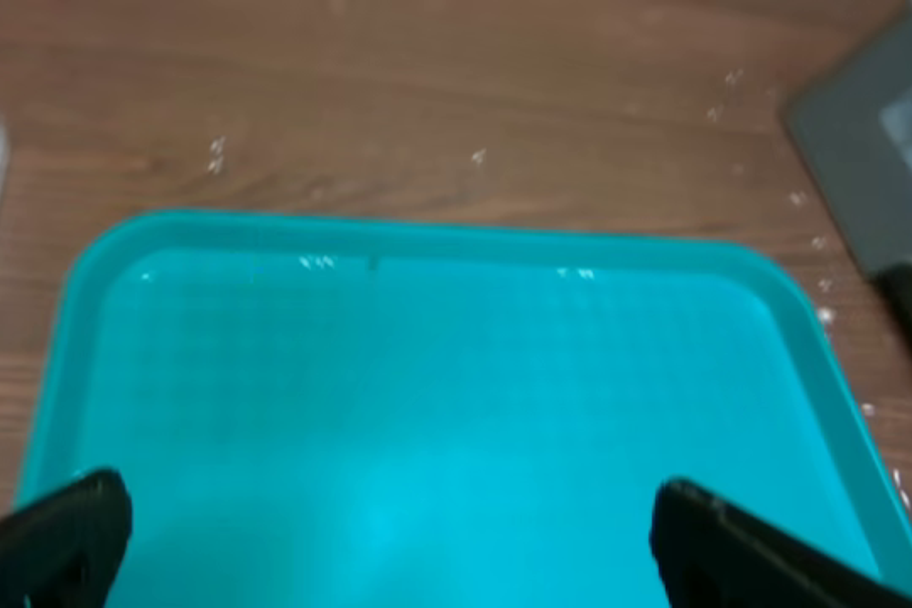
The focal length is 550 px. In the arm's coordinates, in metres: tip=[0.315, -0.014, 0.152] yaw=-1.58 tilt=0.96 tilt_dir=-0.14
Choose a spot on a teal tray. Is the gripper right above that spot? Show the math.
Teal tray: at (394, 406)
Going straight down, the gripper lands at: (320, 557)
Offset right in the picture ~ 0.030 m
Offset up in the picture ~ 0.067 m
Picture right, in the arm's axes = (cos(yaw), sin(yaw)) = (cos(-1.58), sin(-1.58)) = (-0.009, -1.000)
Picture up, in the arm's axes = (-sin(yaw), cos(yaw)) = (1.000, -0.009)
Move = offset right * picture right + offset up * picture up = 0.030 * (-0.009, -1.000) + 0.067 * (1.000, -0.009) = (0.067, -0.031) m
Target = tip + move = (0.315, -0.014) + (0.067, -0.031) = (0.382, -0.045) m
Length of the move = sqrt(0.067**2 + (-0.031)**2) = 0.074 m
Lined up (within 0.02 m)? 0.074 >= 0.02, so no
